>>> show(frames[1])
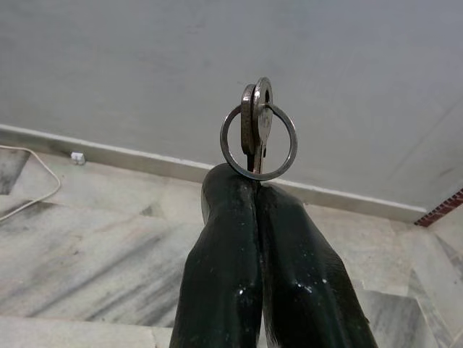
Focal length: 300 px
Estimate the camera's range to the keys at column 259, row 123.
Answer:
Approx. 0.087 m.
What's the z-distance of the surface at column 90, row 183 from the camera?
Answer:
Approx. 0.918 m.
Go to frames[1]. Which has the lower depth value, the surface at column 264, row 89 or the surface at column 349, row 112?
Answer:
The surface at column 264, row 89.
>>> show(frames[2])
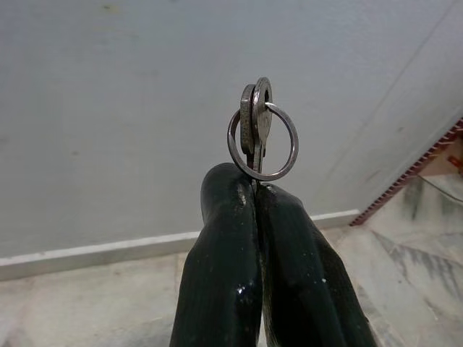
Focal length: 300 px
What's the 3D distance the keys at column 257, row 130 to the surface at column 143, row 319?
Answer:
Approx. 0.772 m.
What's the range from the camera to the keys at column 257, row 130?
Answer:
Approx. 0.085 m.
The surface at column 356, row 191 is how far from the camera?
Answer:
Approx. 0.922 m.
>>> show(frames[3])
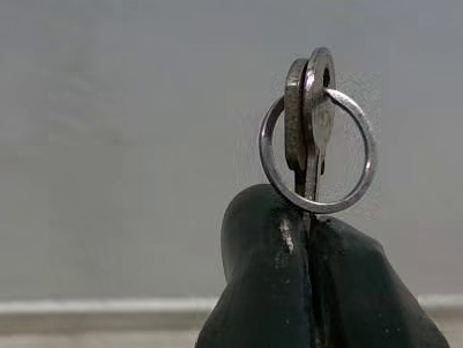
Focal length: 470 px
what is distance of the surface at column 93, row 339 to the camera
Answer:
Approx. 0.817 m.
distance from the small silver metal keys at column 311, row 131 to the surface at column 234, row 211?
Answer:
Approx. 0.021 m.
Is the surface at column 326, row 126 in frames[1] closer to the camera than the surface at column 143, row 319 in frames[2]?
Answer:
No.
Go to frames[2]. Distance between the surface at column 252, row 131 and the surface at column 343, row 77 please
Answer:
Approx. 0.516 m.
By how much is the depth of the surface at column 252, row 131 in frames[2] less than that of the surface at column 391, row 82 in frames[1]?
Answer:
0.696 m.
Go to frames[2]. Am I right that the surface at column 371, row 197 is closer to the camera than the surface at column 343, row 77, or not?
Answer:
No.
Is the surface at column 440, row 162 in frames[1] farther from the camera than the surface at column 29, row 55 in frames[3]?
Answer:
Yes.
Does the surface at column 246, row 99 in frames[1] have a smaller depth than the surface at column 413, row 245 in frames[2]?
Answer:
Yes.
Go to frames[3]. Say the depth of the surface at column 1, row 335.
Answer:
Approx. 0.819 m.
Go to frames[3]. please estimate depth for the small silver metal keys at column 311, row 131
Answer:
Approx. 0.085 m.
